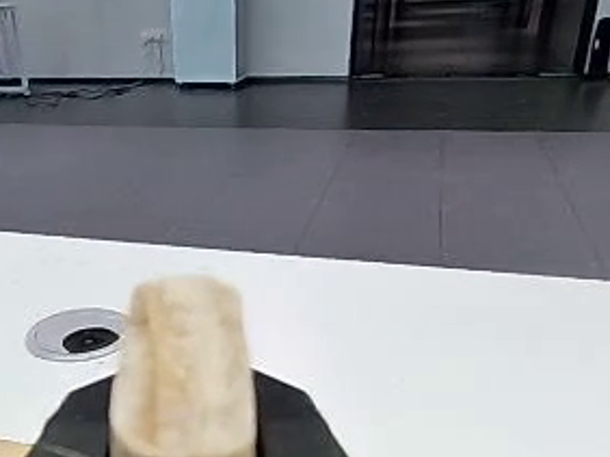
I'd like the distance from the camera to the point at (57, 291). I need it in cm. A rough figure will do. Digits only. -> 36
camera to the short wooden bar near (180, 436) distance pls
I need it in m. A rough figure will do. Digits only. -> 0.06
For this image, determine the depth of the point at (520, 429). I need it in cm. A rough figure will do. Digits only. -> 25
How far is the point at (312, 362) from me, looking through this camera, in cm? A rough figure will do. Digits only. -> 29
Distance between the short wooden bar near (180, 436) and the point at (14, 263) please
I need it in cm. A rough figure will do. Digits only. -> 38
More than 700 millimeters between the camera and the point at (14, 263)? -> No
